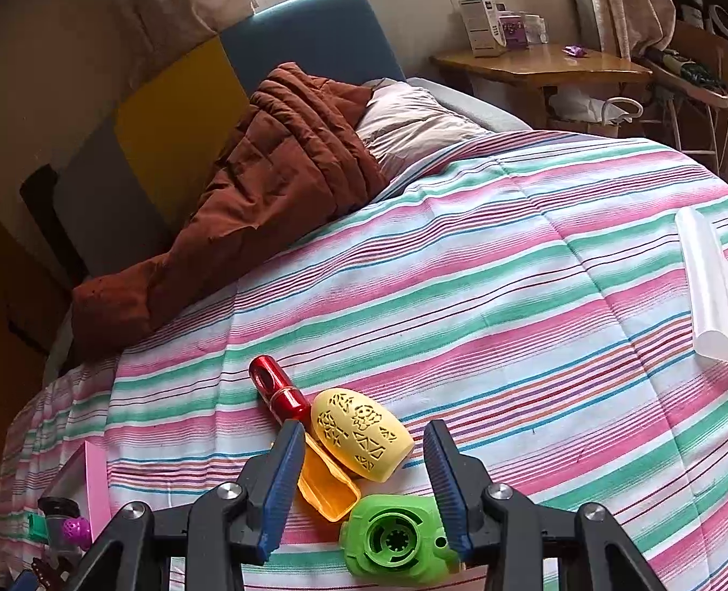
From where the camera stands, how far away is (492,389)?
19.7 cm

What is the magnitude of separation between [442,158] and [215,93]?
2.103 feet

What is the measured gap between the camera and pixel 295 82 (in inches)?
17.07

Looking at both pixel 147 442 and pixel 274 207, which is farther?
pixel 274 207

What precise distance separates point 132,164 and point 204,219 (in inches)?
25.10

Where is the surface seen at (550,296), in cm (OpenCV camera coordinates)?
(14.1, -0.3, 22.5)

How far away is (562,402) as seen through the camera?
0.173 meters

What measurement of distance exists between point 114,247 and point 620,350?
117.6 cm

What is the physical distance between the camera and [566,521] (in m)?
0.059

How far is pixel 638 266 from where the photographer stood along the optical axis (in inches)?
8.27

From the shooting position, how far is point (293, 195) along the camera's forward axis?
35.7 centimetres

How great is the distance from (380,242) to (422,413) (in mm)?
175

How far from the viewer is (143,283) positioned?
0.366 m

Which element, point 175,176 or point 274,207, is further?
point 175,176

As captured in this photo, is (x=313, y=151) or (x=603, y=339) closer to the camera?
(x=603, y=339)

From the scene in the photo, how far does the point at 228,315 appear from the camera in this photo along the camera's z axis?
336 mm

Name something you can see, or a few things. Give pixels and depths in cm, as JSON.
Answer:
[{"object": "striped bed", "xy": [533, 264], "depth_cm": 24.6}, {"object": "yellow egg", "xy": [360, 435], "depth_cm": 18.0}, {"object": "red tube", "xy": [279, 389], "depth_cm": 22.4}, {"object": "green wheel toy", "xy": [398, 543], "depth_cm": 13.0}, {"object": "orange scoop", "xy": [328, 483], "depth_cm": 17.3}]

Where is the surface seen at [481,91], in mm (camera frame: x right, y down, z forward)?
(353, -640, 838)
